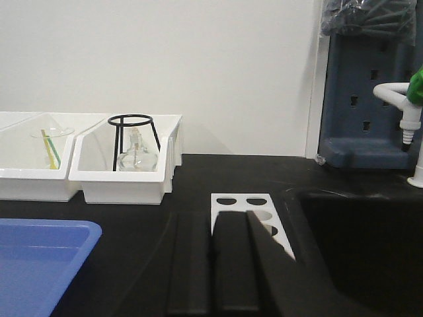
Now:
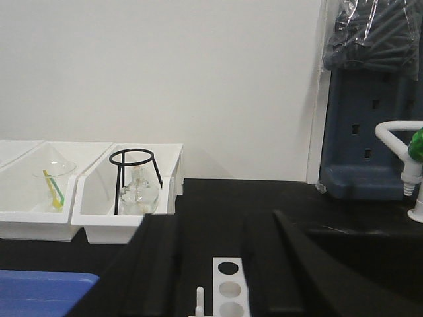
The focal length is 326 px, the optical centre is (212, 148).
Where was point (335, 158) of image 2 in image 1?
[334, 129]
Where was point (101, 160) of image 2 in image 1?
[99, 125]
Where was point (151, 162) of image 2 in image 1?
[149, 124]
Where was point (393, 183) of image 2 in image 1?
[393, 152]
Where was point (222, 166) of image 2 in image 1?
[221, 141]
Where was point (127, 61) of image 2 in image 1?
[127, 33]
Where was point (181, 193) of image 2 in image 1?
[180, 163]
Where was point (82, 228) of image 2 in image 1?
[80, 191]
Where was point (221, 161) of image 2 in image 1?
[219, 136]
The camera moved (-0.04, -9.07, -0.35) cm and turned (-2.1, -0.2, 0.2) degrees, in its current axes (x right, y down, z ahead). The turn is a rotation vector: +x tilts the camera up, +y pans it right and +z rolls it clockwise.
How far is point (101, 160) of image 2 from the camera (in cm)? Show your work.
Match in image 1: (99, 125)
Lens distortion: small
Corrected for the turn = (99, 125) rotated by (2.1, 0.2, -0.2) degrees = (100, 113)
Disparity in y = 113 - 160 = -47 px
Pixels from centre = 113 - 148 = -35 px
Depth = (focal length · move down - pixels from centre · move ahead) / disparity = (326 · (-9.07) - (-35) · (-0.35)) / (-47) = (-2956.82 - 12.25) / (-47) = -2969.07 / (-47) = 63.2 cm
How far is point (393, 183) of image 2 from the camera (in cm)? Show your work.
Match in image 1: (393, 152)
Lens distortion: small
Corrected for the turn = (393, 152) rotated by (2.1, 0.2, -0.2) degrees = (395, 139)
Disparity in y = 139 - 183 = -44 px
Pixels from centre = 139 - 148 = -9 px
Depth = (focal length · move down - pixels from centre · move ahead) / disparity = (326 · (-9.07) - (-9) · (-0.35)) / (-44) = (-2956.82 - 3.15) / (-44) = -2959.97 / (-44) = 67.3 cm
